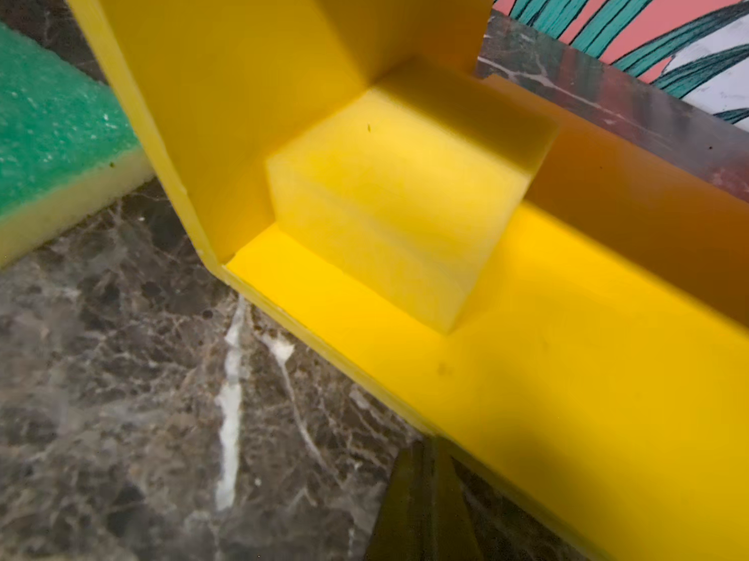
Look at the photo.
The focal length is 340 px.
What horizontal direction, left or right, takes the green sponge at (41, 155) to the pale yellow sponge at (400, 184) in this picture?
right
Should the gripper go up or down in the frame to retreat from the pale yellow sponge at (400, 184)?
down
